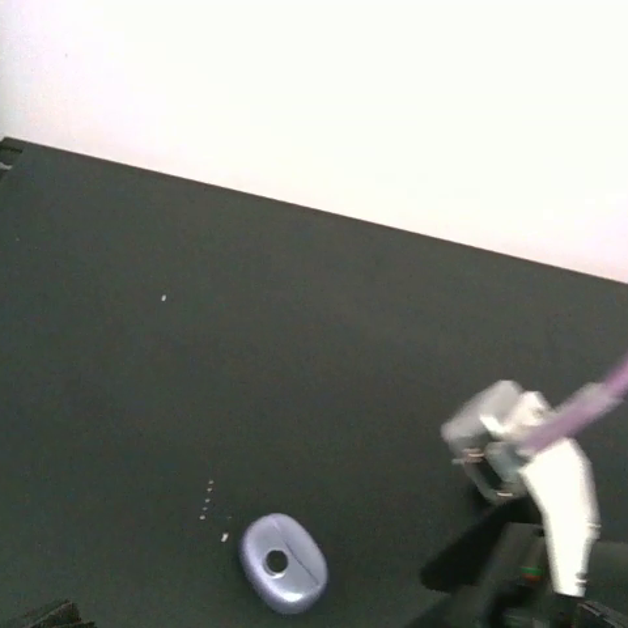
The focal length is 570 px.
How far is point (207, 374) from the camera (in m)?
0.472
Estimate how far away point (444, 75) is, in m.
0.585
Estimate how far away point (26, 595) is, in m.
0.329
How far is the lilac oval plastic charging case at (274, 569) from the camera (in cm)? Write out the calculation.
Physical span: about 4.7 cm
Opposite edges: (252, 586), (313, 541)
Span in pixels = sqrt((313 - 252)^2 + (586 - 541)^2) = 76 px
Distance from the camera = focal length * physical span / span in pixels = 570 * 4.7 / 76 = 35.2 cm
